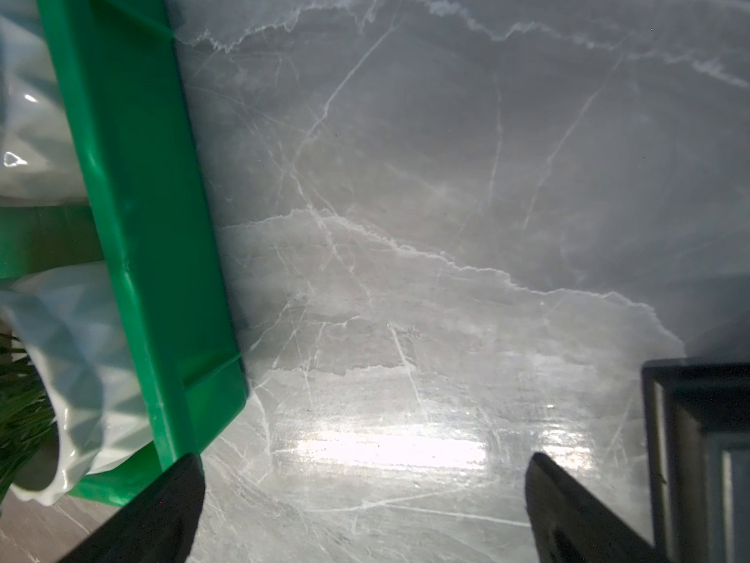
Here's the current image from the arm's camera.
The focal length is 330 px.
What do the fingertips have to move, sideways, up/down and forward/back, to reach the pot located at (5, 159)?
left 0.131 meters; up 0.073 meters; forward 0.061 meters
